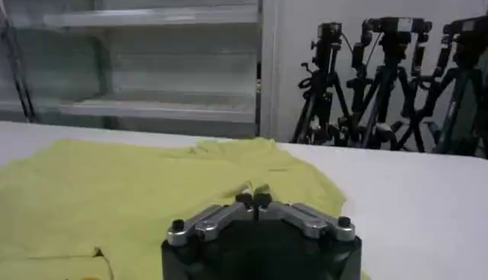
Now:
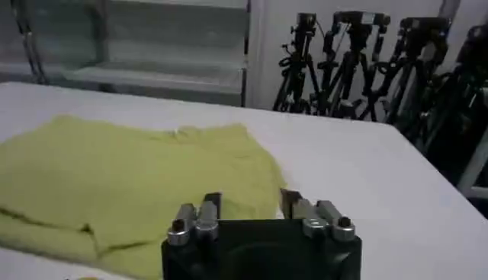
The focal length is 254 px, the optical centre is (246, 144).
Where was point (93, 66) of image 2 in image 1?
[93, 99]
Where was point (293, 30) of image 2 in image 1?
[314, 45]
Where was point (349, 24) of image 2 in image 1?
[381, 34]
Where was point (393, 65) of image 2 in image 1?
[437, 79]
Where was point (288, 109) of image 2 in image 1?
[313, 137]
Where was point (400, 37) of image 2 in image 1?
[445, 46]
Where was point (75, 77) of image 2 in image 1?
[71, 112]
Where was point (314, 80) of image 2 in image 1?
[342, 101]
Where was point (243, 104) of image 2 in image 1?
[258, 134]
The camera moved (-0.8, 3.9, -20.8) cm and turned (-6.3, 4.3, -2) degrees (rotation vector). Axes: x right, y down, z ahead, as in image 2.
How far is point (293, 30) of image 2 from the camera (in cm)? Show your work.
In image 1: (314, 45)
Lens distortion: small
Without the rotation = (314, 45) rotated by (6.3, -4.3, 2) degrees = (301, 16)
Disparity in y = 16 - 30 = -14 px
Pixels from centre = 16 - 144 = -128 px
Depth = (focal length * move down - pixels from centre * move ahead) / disparity = (254 * 3.9 - (-128) * (-20.8)) / (-14) = (990.6 - 2662.4) / (-14) = -1671.8 / (-14) = 119.4 cm
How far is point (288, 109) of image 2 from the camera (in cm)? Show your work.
In image 1: (313, 137)
Lens distortion: small
Without the rotation = (313, 137) rotated by (6.3, -4.3, 2) degrees = (294, 111)
Disparity in x = 294 - 288 = 6 px, too small to triangulate
Depth ≈ 123.9 cm
